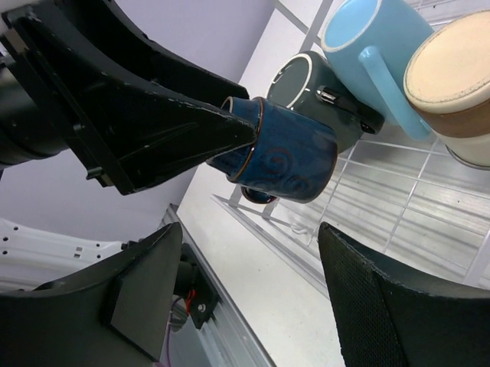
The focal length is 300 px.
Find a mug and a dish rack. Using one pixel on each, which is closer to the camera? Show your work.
Mug: at (289, 162), depth: about 19.4 cm
Dish rack: at (396, 194), depth: about 31.8 cm
Compare the depths: 19.4 < 31.8
Answer: mug
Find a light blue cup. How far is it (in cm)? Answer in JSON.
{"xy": [371, 38], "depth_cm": 21.9}
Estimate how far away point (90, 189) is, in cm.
72.0
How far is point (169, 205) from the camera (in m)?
0.821
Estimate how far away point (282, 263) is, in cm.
41.8
